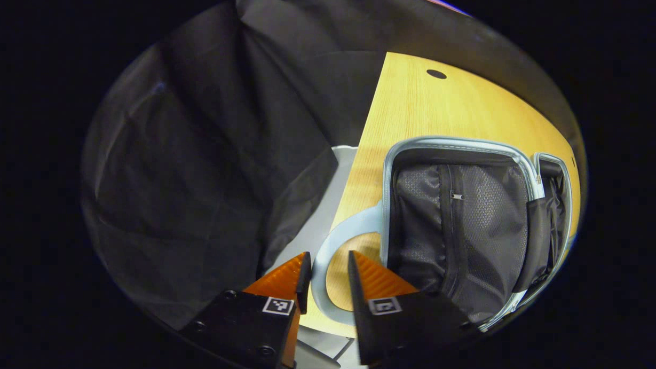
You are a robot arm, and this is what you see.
Question: When you look at this picture and think about how far things are from the camera, which would you say is nearer, the suitcase at column 459, row 226 or the surface at column 271, row 236?
[A] the suitcase at column 459, row 226
[B] the surface at column 271, row 236
Answer: A

Question: If I drew a straight line from the surface at column 195, row 132 to the surface at column 309, row 79, how long would it be?
[A] 151 cm
[B] 81 cm
[C] 284 cm
[D] 43 cm
Answer: D

Question: What depth would a depth sensor at the camera report for the surface at column 309, row 79?
[A] 51 cm
[B] 28 cm
Answer: A

Question: Looking at this photo, is the surface at column 200, row 113 farther from the camera than the surface at column 422, row 182?
[A] No
[B] Yes
Answer: B

Question: How far apart, point to point, are the suitcase at column 459, row 226 and the surface at column 271, row 236?
[A] 44 cm
[B] 255 cm
[C] 142 cm
[D] 79 cm
Answer: D

Question: Tell me which of the surface at column 371, row 218 and the surface at column 250, row 146 is more distant from the lens.
[A] the surface at column 250, row 146
[B] the surface at column 371, row 218
Answer: A

Question: What depth would a depth sensor at the camera report for the surface at column 195, row 132?
[A] 12 cm
[B] 8 cm
[C] 33 cm
[D] 20 cm
Answer: C

Question: How far apart are the surface at column 422, row 182 and the surface at column 250, row 146 in real space, point to point?
[A] 110 cm
[B] 12 cm
[C] 52 cm
[D] 25 cm
Answer: C

